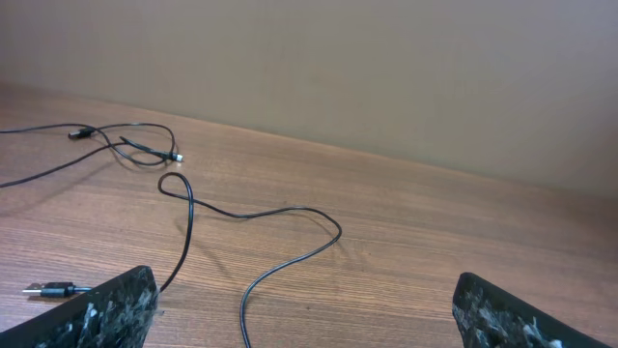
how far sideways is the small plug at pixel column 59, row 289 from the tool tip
Left by 20.0 centimeters.
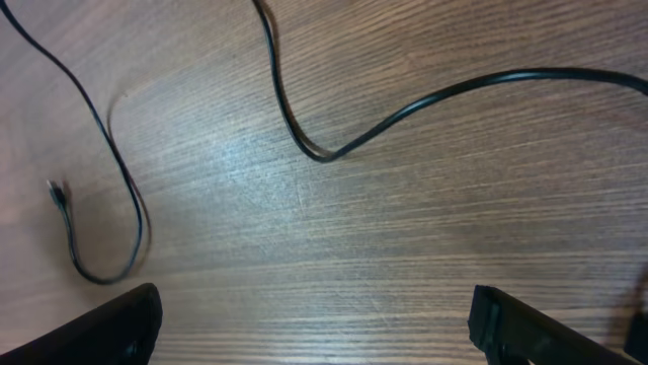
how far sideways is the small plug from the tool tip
Left by 24.8 centimeters.
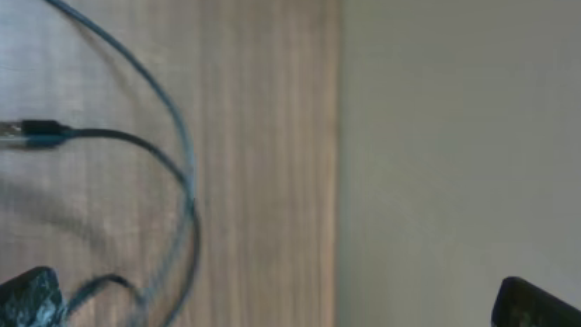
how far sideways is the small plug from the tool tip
Left by 13.0 centimeters.
